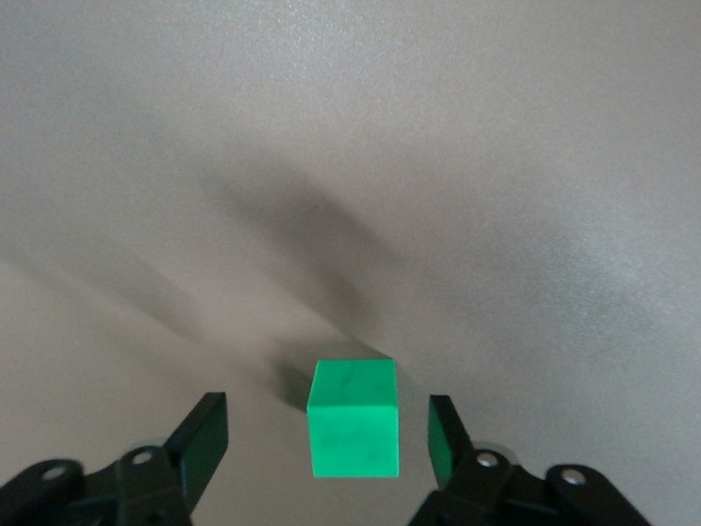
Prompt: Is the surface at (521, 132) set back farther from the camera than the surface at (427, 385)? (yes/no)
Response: no

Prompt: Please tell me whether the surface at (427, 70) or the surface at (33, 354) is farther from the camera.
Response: the surface at (33, 354)

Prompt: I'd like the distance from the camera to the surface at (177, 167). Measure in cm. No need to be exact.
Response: about 16 cm

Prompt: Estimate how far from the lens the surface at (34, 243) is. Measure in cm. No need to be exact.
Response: about 17 cm

